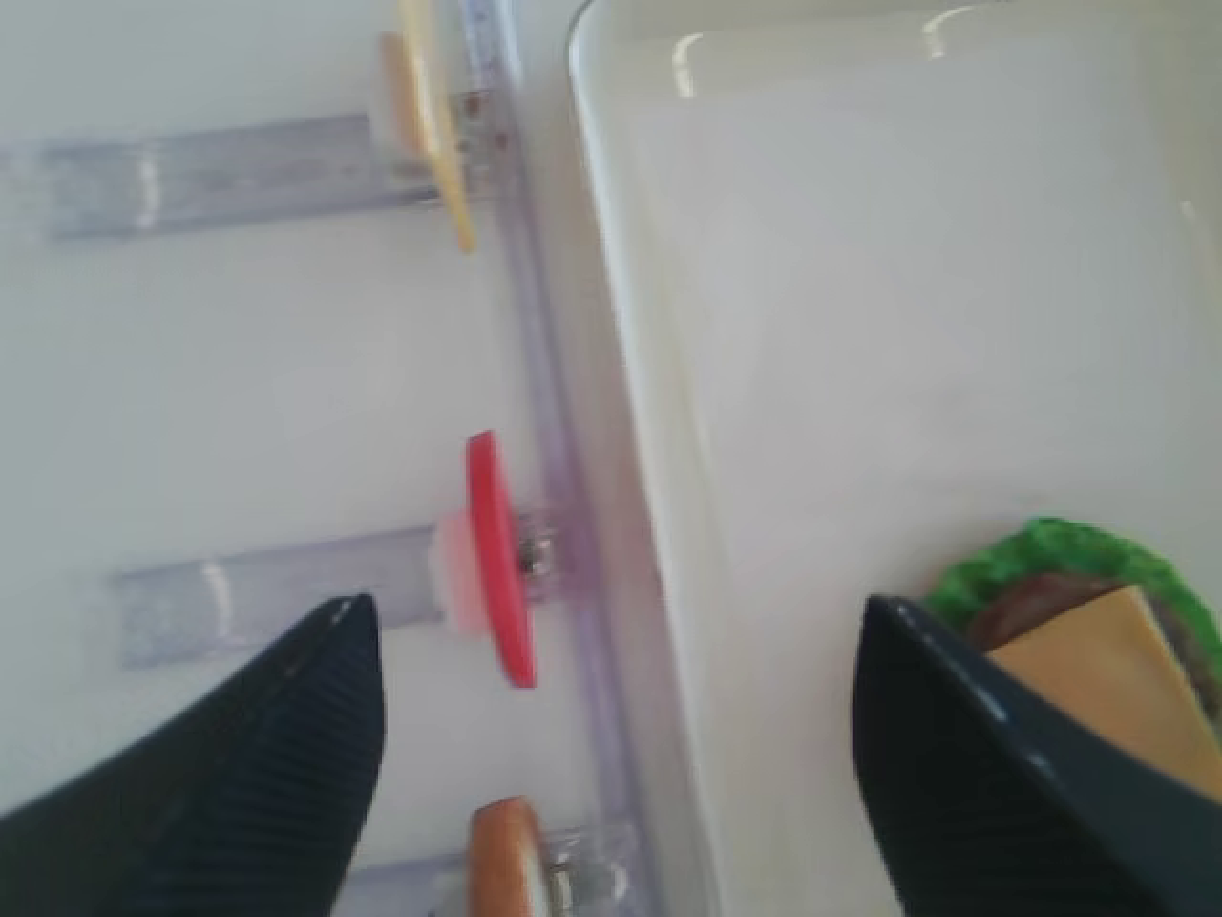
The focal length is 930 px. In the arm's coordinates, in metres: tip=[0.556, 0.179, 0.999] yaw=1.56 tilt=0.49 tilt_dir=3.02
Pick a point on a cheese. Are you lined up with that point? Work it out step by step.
Cheese: at (1100, 660)
Spot straight below the gripper: (576, 566)
Offset right in the image ≈ 0.163 m
Offset up in the image ≈ -0.029 m
Image right, in the arm's axes = (cos(yaw), sin(yaw)) = (cos(1.56), sin(1.56)) = (0.011, 1.000)
Image up, in the arm's axes = (-sin(yaw), cos(yaw)) = (-1.000, 0.011)
Move = offset right × image right + offset up × image up = 0.163 × (0.011, 1.000) + (-0.029) × (-1.000, 0.011) = (0.031, 0.163) m
New position = tip + move = (0.556, 0.179) + (0.031, 0.163) = (0.587, 0.342) m
Distance to move = √(0.031² + 0.163²) = 0.166 m
Lined up (within 0.02 m)? 0.166 ≥ 0.02, so no
